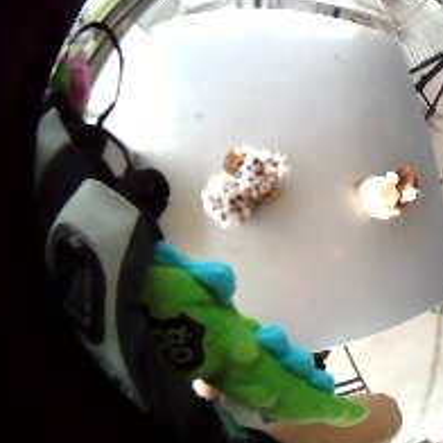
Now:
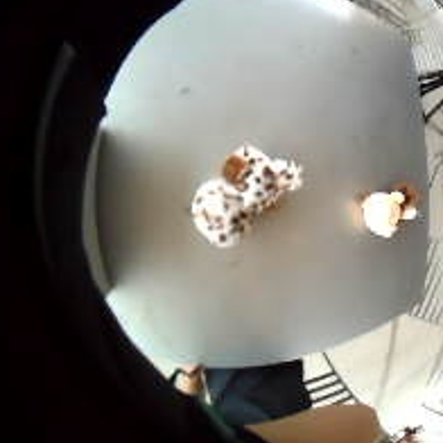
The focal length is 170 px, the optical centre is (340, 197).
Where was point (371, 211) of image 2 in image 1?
[366, 194]
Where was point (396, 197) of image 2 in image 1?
[391, 179]
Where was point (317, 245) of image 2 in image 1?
[317, 228]
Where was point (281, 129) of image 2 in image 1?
[277, 133]
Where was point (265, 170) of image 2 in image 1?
[255, 160]
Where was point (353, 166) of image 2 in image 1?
[347, 155]
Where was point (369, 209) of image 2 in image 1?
[364, 192]
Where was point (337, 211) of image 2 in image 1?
[335, 197]
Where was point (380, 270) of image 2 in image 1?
[391, 256]
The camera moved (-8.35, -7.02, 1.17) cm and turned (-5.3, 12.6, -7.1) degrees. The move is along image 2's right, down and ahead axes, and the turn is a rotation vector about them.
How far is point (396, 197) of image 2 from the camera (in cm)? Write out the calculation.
In image 1: (391, 179)
Lens distortion: small
Corrected for the turn = (391, 179) rotated by (5.3, -12.6, 7.1) degrees = (355, 168)
Shift in x = 355 - 396 = -41 px
Pixels from centre = 355 - 340 = 15 px
Depth = (focal length * move right - pixels from centre * move ahead) / shift = (170 * (-8.35) - 15 * 1.17) / (-41) = (-1419.5 - 17.55) / (-41) = -1437.05 / (-41) = 35.0 cm
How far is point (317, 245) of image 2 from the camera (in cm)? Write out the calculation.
In image 1: (317, 228)
Lens distortion: small
Corrected for the turn = (317, 228) rotated by (5.3, -12.6, 7.1) degrees = (275, 208)
Shift in x = 275 - 317 = -42 px
Pixels from centre = 275 - 340 = -65 px
Depth = (focal length * move right - pixels from centre * move ahead) / shift = (170 * (-8.35) - (-65) * 1.17) / (-42) = (-1419.5 - (-76.05)) / (-42) = -1343.45 / (-42) = 32.0 cm
